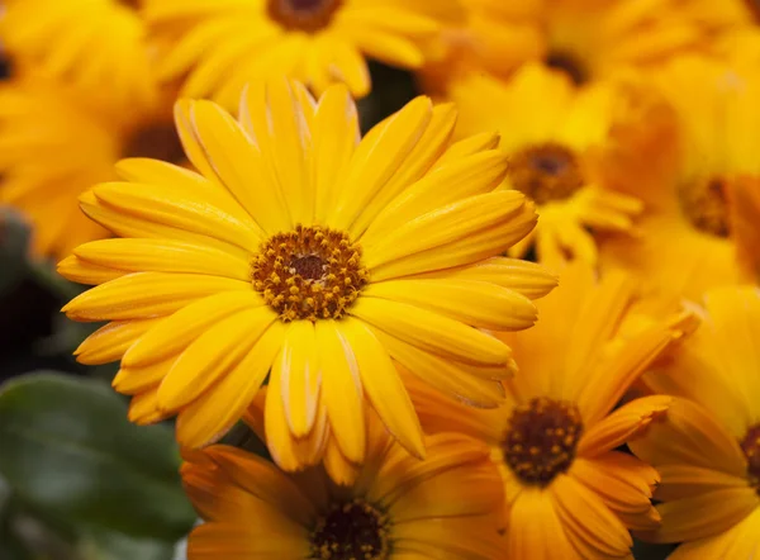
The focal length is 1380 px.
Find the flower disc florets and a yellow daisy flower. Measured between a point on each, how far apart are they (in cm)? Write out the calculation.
Flower disc florets: at (309, 273), depth ≈ 20.5 cm
Yellow daisy flower: at (307, 266), depth ≈ 20.6 cm
Offset across the image ≈ 0.1 cm
Depth offset = 20.6 − 20.5 = 0.1 cm
Distance = √(offset across the image² + depth offset²) = √(0.1² + 0.1²) = 0.1 cm
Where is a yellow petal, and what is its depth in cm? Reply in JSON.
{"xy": [146, 295], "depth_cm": 18.4}
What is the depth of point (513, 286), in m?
0.19
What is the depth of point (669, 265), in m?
0.26
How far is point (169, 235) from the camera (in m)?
0.20
